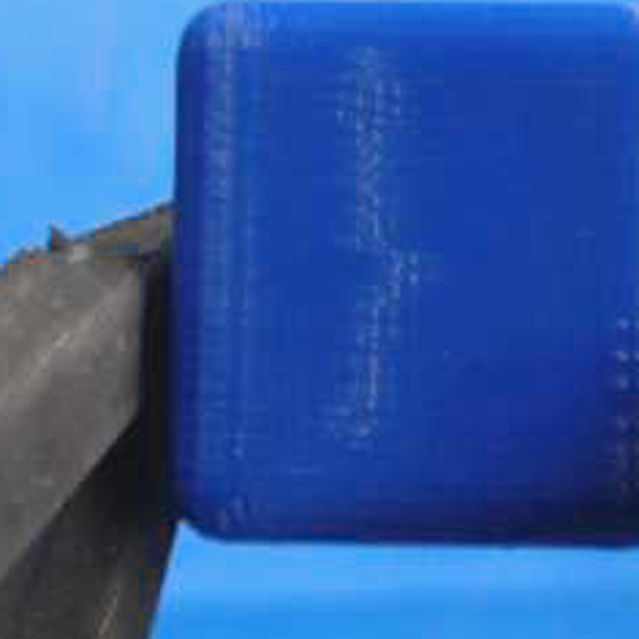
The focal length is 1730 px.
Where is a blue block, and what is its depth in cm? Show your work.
Position in the image: (433, 284)
Edge pixels: (428, 539), (434, 6)
Apparent span = sqrt((434 - 428)^2 + (539 - 6)^2) = 533 px
Real span: about 4.0 cm
Depth = focal length * real span / apparent span = 1730 * 4.0 / 533 = 13.0 cm
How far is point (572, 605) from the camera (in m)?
0.421
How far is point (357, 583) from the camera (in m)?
0.428
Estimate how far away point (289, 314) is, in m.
0.130
